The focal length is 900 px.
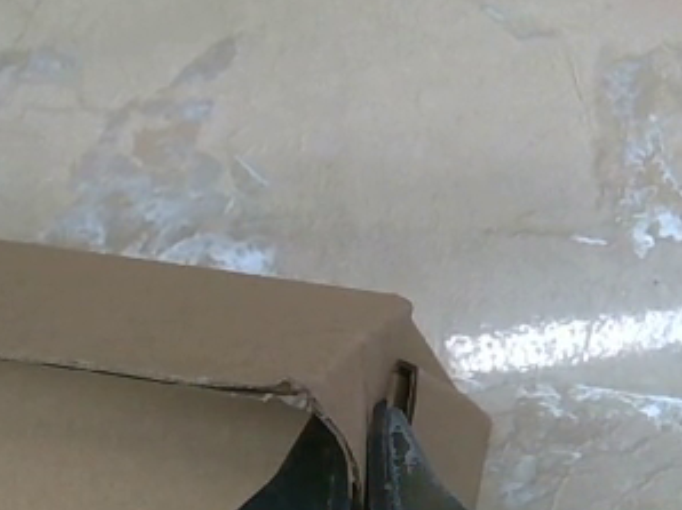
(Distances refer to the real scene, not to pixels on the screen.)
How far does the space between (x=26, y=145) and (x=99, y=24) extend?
0.061 meters

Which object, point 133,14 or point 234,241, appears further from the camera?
point 133,14

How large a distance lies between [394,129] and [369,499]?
0.266 metres

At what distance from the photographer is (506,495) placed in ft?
1.028

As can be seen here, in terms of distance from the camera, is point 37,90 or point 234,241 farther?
point 37,90

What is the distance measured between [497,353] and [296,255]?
0.287ft

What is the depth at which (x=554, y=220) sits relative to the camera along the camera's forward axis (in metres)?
0.334

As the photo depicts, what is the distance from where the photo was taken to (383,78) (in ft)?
1.192

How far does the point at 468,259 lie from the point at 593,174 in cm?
5.6

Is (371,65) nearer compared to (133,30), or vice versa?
(371,65)

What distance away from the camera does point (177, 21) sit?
1.283 ft

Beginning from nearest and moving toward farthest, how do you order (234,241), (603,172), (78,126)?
1. (603,172)
2. (234,241)
3. (78,126)

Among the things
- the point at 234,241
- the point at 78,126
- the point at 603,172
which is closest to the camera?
the point at 603,172

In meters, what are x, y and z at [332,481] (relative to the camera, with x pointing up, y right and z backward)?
(-0.027, -0.001, -0.107)

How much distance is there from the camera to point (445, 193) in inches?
13.61

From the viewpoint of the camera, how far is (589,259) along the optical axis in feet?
1.074

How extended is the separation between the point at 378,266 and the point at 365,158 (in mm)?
44

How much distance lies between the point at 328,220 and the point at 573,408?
11.7 centimetres

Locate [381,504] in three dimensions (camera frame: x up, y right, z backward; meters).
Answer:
(-0.028, 0.005, -0.100)

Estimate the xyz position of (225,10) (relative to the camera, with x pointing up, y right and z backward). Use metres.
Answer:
(0.102, -0.048, -0.387)

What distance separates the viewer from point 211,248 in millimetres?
362

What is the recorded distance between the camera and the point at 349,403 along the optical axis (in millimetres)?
126

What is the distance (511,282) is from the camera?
33.2 centimetres
